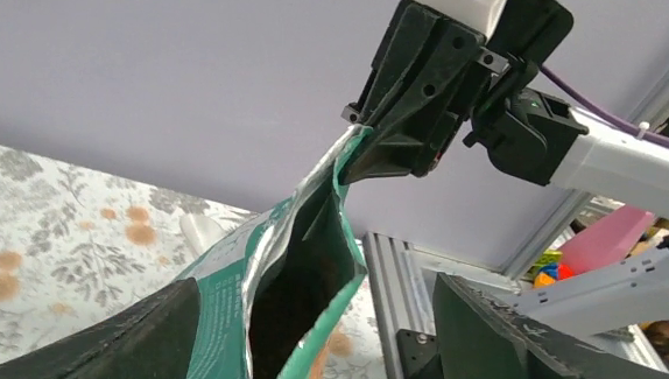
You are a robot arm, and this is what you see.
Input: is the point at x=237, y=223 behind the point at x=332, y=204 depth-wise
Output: Yes
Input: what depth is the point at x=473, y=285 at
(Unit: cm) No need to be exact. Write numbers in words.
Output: Eighty-nine centimetres
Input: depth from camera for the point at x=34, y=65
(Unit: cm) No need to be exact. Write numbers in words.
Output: Sixty-six centimetres
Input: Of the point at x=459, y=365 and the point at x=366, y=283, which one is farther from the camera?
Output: The point at x=366, y=283
